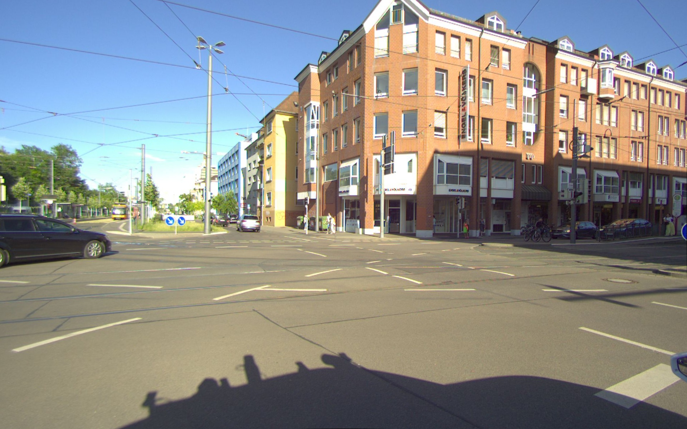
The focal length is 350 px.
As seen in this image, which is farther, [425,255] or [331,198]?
[331,198]

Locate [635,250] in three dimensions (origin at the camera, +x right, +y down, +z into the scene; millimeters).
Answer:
(12381, 1354, 15089)

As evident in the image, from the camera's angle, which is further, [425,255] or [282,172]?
[282,172]

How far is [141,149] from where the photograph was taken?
3645 centimetres

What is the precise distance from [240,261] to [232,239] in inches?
352

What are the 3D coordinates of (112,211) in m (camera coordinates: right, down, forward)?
(-45.15, -0.97, 68.01)

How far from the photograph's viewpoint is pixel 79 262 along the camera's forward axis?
10.1 meters

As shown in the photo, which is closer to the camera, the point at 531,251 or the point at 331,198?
the point at 531,251

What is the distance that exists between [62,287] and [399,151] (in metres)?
24.9

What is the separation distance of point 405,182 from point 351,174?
16.6 feet

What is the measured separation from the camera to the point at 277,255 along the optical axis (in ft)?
41.0

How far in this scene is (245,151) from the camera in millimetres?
74971

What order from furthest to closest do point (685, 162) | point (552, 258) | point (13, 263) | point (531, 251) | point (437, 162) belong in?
point (685, 162) > point (437, 162) > point (531, 251) > point (552, 258) > point (13, 263)

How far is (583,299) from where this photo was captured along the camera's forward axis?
6.44 metres

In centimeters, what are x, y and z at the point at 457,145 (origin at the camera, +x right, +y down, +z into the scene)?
(924, -575, 2926)

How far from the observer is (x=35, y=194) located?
54.2 meters

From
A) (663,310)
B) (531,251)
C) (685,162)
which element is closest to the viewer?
(663,310)

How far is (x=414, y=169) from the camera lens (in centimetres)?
2843

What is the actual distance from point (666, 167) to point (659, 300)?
4823 cm

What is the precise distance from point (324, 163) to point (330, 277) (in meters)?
30.1

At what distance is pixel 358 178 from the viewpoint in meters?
30.3

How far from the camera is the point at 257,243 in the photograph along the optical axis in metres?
16.7

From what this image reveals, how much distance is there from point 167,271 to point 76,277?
186cm
